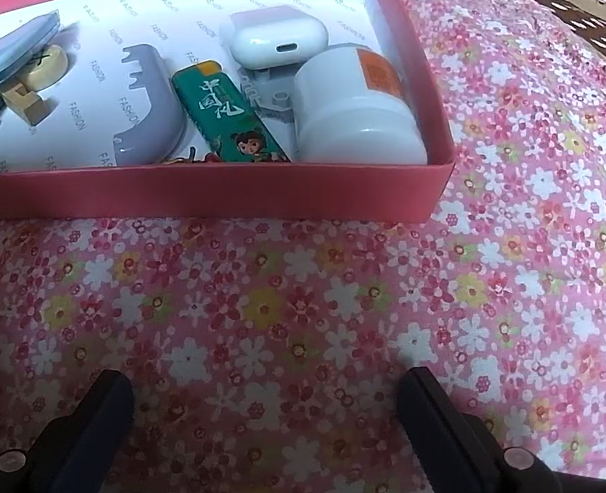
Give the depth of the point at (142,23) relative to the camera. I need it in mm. 211 mm
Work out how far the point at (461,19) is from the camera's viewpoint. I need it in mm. 202 mm
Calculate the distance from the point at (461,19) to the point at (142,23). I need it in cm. 18.3 cm
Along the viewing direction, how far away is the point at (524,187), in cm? 15.9 cm
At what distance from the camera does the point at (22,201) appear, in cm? 12.7 cm
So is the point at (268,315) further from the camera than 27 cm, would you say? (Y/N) N
